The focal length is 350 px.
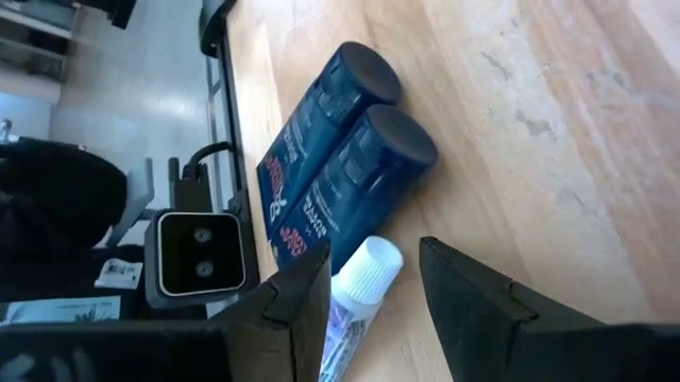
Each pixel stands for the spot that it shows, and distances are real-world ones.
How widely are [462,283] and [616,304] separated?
42mm

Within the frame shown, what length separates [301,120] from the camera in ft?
0.46

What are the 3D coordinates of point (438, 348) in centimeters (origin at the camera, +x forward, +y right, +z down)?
(11.6, 3.3, 5.3)

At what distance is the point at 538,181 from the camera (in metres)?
0.10

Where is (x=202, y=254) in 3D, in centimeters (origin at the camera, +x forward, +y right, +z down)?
(18.7, -7.6, 3.3)

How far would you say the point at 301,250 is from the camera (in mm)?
142

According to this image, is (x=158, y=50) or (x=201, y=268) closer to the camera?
(x=201, y=268)

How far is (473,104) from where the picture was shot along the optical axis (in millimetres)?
111

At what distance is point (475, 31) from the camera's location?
112 millimetres

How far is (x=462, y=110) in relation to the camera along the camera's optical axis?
0.11 m

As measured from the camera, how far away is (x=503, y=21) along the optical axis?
106 mm

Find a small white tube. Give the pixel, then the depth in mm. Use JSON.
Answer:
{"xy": [361, 278], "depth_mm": 116}

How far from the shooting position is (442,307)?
3.46 inches

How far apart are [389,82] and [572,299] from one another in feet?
0.29

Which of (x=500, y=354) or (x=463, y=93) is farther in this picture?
(x=463, y=93)

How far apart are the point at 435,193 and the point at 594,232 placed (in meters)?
0.05

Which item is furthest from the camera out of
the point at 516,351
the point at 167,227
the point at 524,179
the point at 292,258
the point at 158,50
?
the point at 158,50
